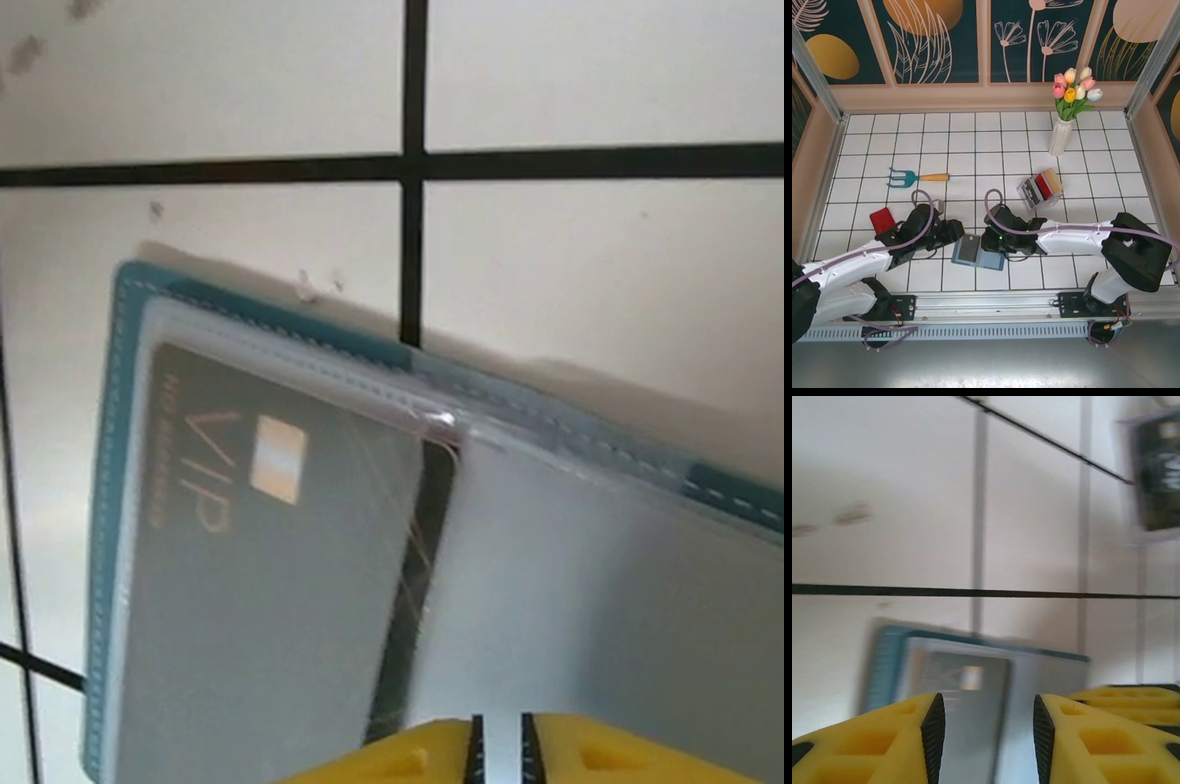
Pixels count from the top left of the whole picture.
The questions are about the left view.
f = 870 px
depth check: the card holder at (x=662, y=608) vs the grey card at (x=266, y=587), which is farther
The grey card
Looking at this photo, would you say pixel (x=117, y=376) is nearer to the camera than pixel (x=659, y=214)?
No
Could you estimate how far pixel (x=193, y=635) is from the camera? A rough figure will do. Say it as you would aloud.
Fifteen centimetres
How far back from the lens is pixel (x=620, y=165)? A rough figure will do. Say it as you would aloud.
Ten centimetres
